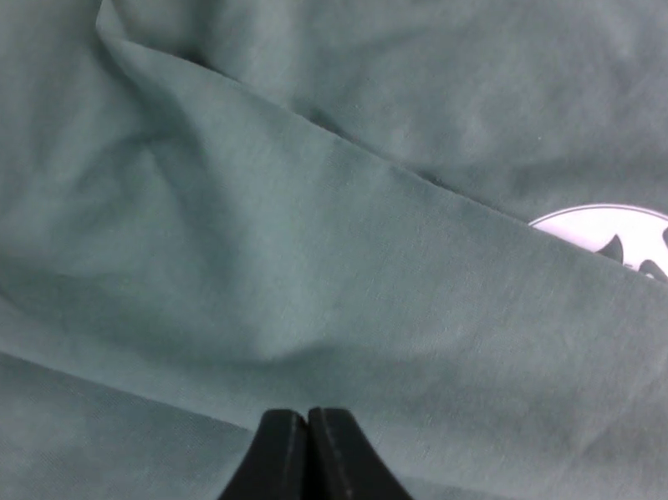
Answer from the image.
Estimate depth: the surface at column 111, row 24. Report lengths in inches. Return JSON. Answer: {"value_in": 9.8}
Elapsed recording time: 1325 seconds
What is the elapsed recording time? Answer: The elapsed recording time is 1325 seconds.
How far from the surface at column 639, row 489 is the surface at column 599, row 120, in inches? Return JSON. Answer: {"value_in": 4.3}
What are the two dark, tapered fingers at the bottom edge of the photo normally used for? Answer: They are normally used for grasping and holding objects.
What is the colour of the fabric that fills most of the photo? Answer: The fabric is a muted greyish green.
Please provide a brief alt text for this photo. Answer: A folded cloth partly covers a rounded, pale item with dark markings, with two dark tapered fingers at the bottom edge.
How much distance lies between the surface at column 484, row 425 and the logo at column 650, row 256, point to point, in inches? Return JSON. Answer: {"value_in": 2.7}
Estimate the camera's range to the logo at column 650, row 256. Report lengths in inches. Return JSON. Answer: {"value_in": 9.1}
